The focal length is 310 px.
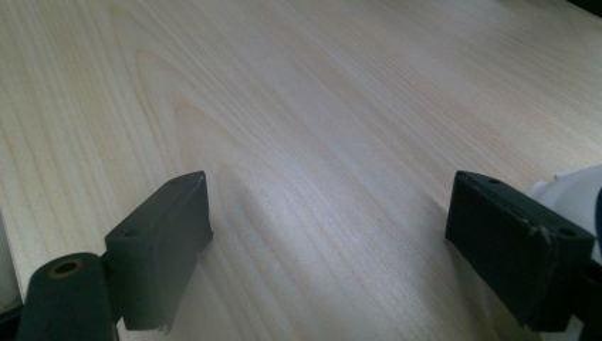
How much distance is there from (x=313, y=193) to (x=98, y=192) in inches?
3.09

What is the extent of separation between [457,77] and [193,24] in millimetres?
131

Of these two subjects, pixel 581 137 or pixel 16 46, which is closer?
pixel 581 137

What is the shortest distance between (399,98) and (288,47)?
0.191ft

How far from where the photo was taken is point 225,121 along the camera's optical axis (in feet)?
0.42

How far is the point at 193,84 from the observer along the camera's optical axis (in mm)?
138

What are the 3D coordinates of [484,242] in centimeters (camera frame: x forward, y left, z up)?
(7.5, -4.5, -1.8)

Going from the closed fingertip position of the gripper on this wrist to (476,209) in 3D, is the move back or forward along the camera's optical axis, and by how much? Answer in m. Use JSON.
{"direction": "back", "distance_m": 0.035}

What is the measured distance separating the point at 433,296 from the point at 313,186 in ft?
0.17

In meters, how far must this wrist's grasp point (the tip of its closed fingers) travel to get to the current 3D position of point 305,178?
0.008

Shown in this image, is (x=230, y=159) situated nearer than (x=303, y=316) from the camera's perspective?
No

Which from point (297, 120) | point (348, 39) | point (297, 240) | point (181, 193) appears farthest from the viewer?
point (348, 39)

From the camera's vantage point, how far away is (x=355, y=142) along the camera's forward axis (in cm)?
12.1

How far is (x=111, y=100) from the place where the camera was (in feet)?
0.44

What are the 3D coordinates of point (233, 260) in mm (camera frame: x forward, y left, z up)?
(100, 22, -29)

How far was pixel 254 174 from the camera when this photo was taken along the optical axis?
4.54 inches

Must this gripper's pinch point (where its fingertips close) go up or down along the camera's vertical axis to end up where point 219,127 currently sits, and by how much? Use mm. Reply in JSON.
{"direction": "up", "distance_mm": 24}

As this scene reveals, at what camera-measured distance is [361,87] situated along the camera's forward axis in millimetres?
135

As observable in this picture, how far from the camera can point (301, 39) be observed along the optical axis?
0.495 ft

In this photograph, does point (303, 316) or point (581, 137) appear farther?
point (581, 137)

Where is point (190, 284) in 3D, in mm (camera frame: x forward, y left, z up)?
(96, 34, -36)

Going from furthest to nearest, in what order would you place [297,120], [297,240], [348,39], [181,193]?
[348,39] > [297,120] > [297,240] > [181,193]

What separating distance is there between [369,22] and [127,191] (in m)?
0.14

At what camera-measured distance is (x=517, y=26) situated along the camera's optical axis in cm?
15.2

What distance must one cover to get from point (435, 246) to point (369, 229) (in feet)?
0.07

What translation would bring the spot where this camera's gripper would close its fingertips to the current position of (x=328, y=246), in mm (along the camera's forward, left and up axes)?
(-11, 0, -19)

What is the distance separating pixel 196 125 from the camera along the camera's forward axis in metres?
0.13
